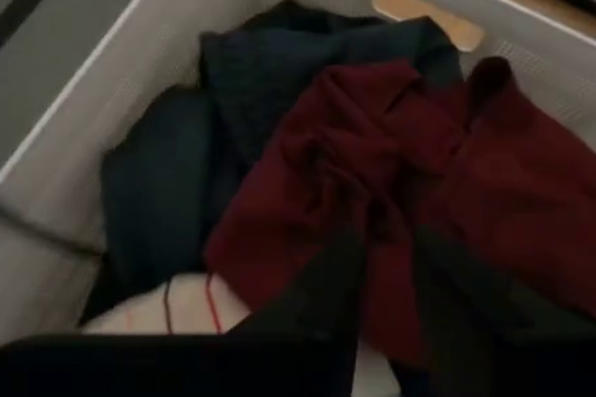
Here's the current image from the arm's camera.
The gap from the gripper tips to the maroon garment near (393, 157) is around 10.3 cm.
